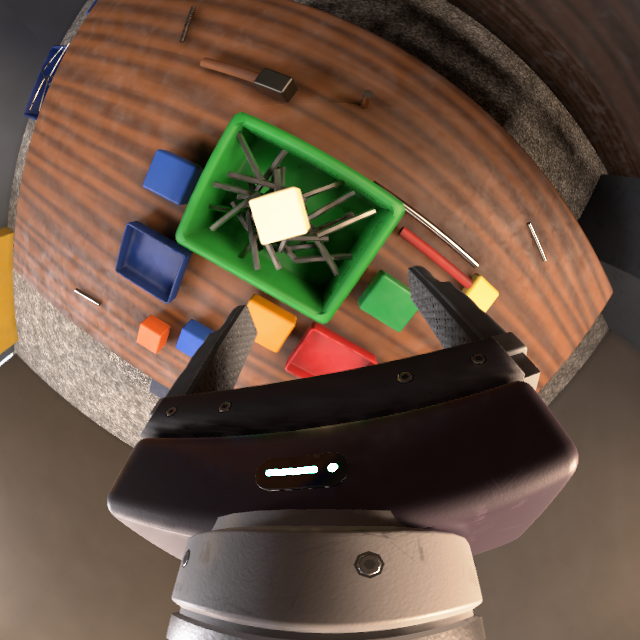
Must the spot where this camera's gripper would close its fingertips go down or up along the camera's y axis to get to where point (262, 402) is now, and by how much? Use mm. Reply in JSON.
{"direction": "down", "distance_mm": 35}

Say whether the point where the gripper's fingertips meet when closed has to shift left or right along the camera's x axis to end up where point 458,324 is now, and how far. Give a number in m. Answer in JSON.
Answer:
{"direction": "right", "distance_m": 0.049}

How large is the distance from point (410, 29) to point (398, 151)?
108.0 cm

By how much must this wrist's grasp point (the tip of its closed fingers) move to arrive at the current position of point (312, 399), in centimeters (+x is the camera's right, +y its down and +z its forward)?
(-0.8, 3.3, -11.7)

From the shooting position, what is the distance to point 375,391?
0.215 feet

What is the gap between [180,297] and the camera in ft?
1.788

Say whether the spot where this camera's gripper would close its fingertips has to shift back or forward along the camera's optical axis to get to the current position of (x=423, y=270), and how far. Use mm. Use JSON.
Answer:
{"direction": "back", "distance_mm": 26}

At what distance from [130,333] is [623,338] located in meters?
2.719

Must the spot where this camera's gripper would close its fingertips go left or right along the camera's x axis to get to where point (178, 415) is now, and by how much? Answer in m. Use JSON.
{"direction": "left", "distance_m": 0.050}

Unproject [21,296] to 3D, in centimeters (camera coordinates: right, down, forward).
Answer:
(-250.1, -19.7, 133.2)

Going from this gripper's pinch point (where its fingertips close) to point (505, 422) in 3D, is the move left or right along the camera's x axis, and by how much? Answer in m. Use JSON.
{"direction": "right", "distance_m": 0.031}

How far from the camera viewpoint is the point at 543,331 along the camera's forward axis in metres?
0.550

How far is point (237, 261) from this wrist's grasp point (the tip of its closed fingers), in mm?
265

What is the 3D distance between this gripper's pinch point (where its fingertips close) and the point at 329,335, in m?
0.356

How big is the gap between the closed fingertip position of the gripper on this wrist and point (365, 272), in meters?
0.344

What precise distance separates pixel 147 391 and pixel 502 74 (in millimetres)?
2805

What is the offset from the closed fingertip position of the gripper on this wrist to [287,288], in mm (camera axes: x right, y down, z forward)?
(-56, -36, 239)

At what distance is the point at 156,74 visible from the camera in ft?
1.084

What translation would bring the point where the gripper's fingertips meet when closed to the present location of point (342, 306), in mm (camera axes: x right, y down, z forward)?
(38, -14, 358)

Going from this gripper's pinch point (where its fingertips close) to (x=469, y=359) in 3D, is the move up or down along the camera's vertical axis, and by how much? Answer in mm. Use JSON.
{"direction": "down", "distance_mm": 23}
